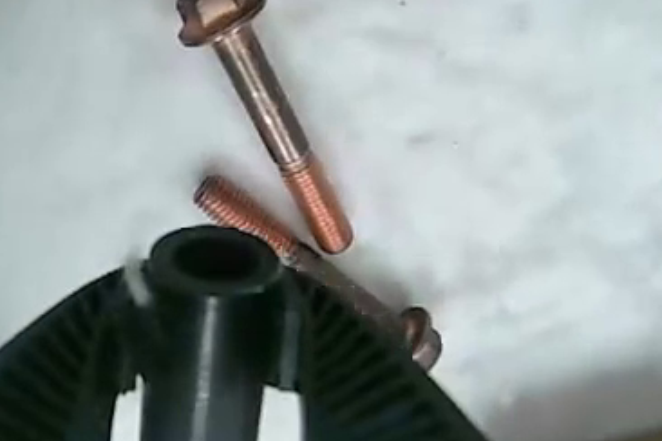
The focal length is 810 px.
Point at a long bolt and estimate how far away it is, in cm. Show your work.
Position in the image: (219, 197)
Edge pixels: (203, 183), (440, 349)
Apparent span = √((440 − 203)² + (349 − 183)²) = 289 px
Real span ≈ 7.3 cm
Distance = focal length × real span ÷ apparent span = 810 × 7.3 ÷ 289 = 20.5 cm
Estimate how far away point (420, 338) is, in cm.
20.3
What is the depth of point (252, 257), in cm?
12.6
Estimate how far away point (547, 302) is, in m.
0.209
